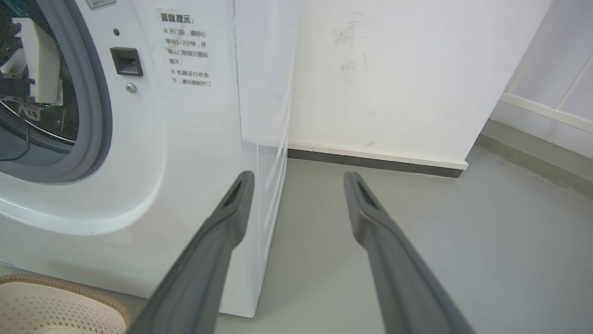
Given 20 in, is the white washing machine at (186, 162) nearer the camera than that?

Yep.

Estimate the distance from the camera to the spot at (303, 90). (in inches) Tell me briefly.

The camera is 31.3 in from the spot at (303, 90).

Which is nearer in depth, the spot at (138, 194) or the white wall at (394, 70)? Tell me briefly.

The nearer one is the spot at (138, 194).

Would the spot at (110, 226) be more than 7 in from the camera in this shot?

Yep.

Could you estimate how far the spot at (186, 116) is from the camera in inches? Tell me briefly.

Approximately 7.6 in.

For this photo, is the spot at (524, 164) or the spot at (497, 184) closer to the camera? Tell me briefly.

It looks like the spot at (497, 184) is nearer.

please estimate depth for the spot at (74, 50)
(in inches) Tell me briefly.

Approximately 7.3 in.

